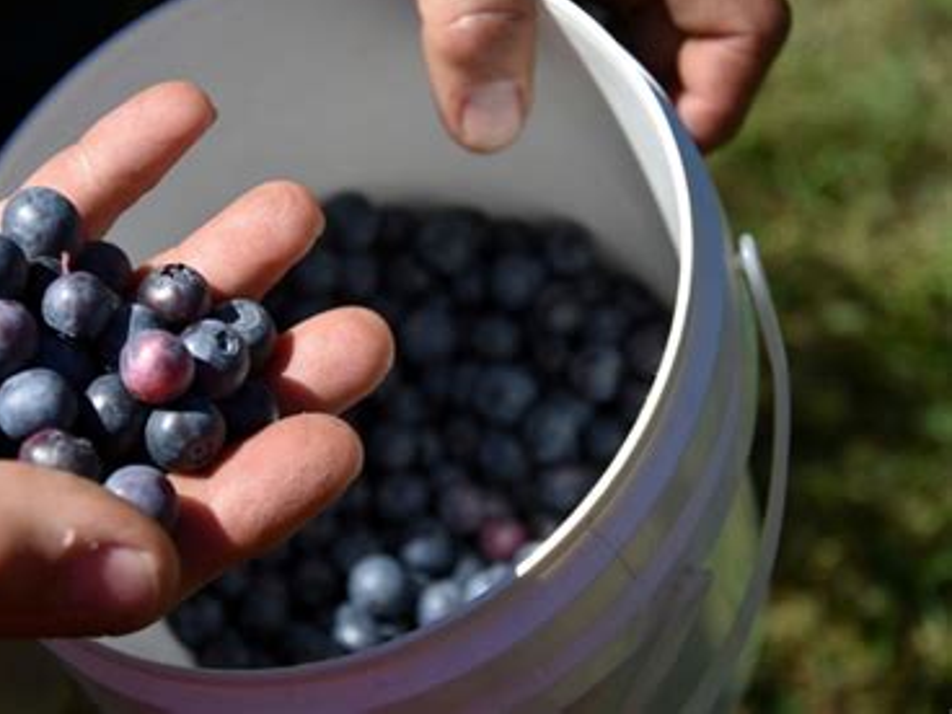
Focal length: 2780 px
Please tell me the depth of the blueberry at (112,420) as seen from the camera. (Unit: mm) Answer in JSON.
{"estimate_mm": 466}
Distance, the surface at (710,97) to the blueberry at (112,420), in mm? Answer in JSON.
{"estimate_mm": 177}
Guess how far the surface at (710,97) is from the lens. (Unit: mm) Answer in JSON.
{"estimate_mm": 585}
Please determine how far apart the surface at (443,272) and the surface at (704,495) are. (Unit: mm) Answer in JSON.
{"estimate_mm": 153}
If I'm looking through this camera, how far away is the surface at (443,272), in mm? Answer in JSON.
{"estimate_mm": 640}
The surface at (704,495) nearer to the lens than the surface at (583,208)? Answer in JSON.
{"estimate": true}
